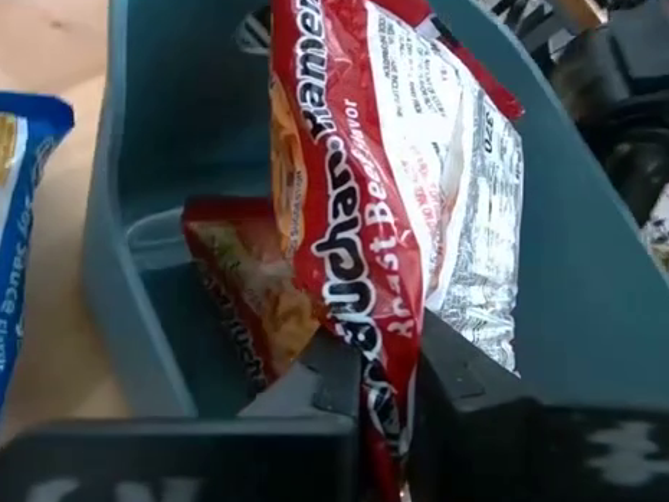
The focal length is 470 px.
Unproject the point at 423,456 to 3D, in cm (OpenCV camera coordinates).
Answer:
(1.2, 2.9, 6.6)

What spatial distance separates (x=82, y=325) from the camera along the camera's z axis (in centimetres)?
16.4

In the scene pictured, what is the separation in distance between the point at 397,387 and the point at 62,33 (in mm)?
231

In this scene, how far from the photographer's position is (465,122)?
118 mm

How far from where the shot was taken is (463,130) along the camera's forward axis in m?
0.117

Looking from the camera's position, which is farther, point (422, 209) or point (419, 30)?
point (419, 30)

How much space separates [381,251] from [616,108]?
18.8cm

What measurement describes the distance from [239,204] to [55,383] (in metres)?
0.087

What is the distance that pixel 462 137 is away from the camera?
11.6cm

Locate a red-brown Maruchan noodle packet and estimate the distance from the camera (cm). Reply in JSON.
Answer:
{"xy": [407, 177], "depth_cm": 9.6}

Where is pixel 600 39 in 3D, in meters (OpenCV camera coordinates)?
(0.132, -0.105, 0.236)

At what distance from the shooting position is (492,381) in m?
0.070

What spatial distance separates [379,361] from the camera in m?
0.081

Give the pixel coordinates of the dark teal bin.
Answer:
(141, 263)

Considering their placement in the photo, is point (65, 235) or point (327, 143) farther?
point (65, 235)

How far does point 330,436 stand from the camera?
35 millimetres

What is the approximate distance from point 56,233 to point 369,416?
0.489 ft

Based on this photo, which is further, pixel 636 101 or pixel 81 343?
pixel 636 101

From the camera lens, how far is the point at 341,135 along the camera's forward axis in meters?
0.089
